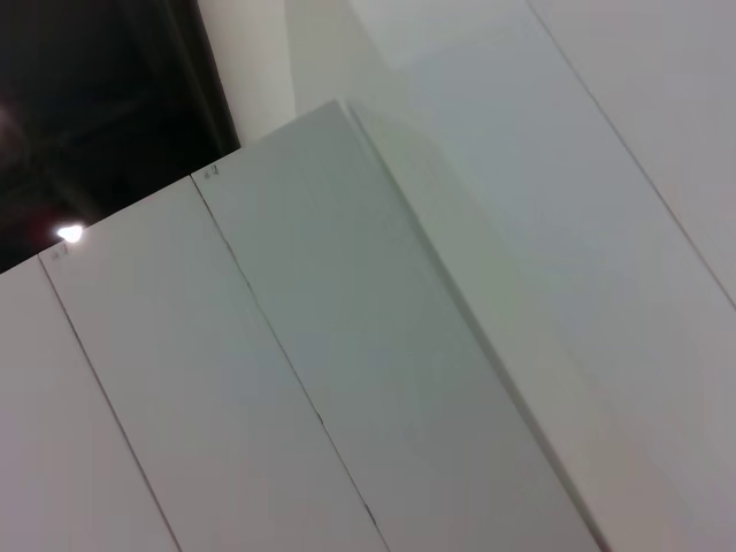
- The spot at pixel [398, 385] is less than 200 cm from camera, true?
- Yep.
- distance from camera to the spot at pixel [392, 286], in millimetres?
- About 1494 mm.
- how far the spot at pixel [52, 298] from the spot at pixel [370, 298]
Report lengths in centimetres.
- About 69.2 cm.
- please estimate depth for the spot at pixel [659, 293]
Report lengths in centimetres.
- About 70.9 cm.
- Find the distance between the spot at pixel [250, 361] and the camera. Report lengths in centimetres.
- About 147.8 cm.
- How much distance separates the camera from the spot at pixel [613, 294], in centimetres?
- About 79.3 cm.
